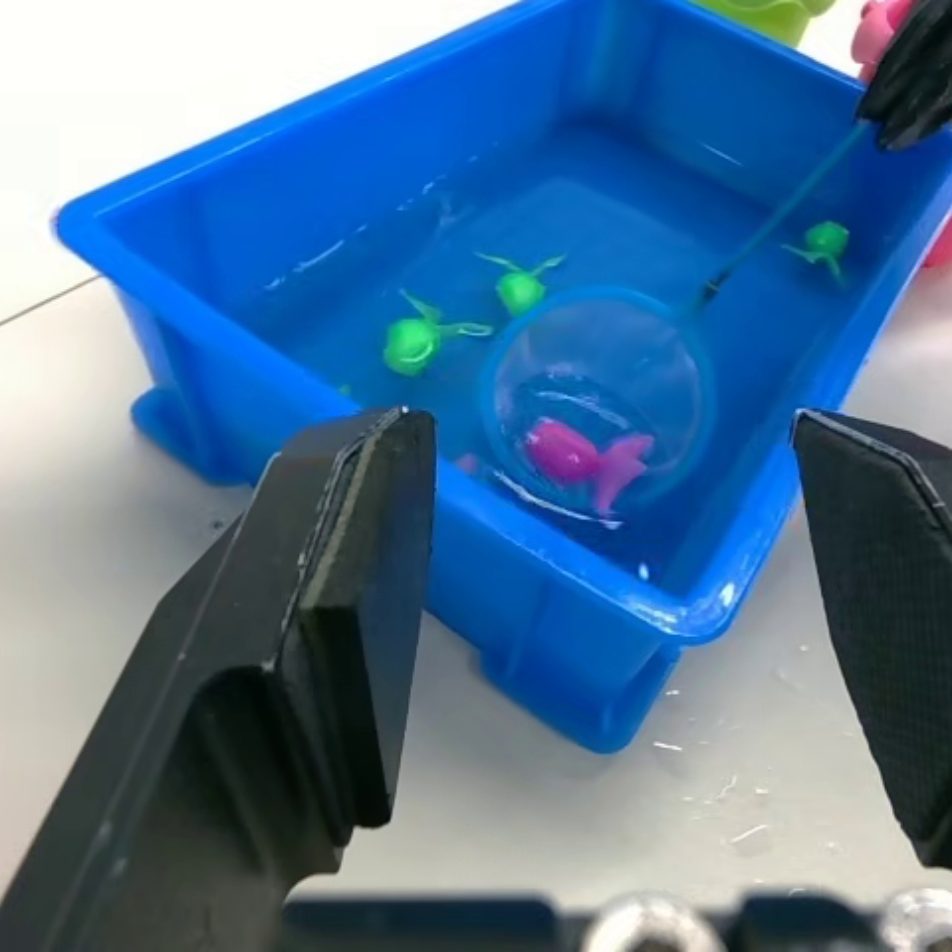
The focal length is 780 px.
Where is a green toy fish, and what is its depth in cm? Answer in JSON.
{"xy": [415, 338], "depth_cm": 25.4}
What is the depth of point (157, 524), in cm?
23.2
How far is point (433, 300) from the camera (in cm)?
28.8
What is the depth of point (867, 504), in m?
0.076
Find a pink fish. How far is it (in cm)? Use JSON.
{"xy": [570, 461], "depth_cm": 23.5}
